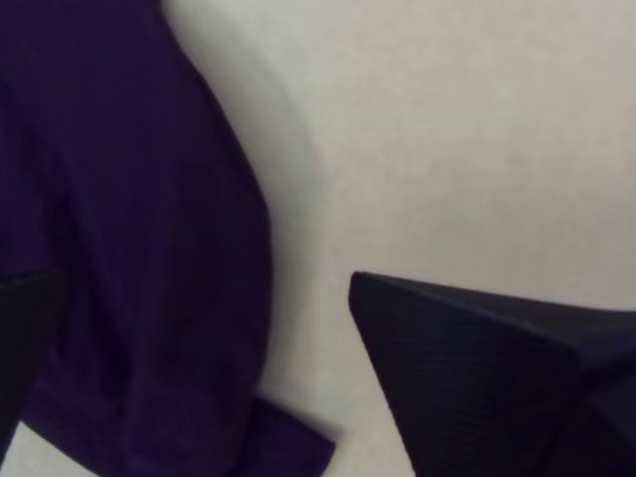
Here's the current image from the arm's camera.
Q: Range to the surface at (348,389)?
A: Looking through the camera, the surface at (348,389) is about 23 cm away.
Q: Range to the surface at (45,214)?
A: Looking through the camera, the surface at (45,214) is about 21 cm away.
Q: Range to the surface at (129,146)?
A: Looking through the camera, the surface at (129,146) is about 19 cm away.
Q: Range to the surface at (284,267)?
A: Looking through the camera, the surface at (284,267) is about 23 cm away.
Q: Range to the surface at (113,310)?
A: Looking through the camera, the surface at (113,310) is about 21 cm away.
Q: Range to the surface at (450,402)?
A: Looking through the camera, the surface at (450,402) is about 8 cm away.
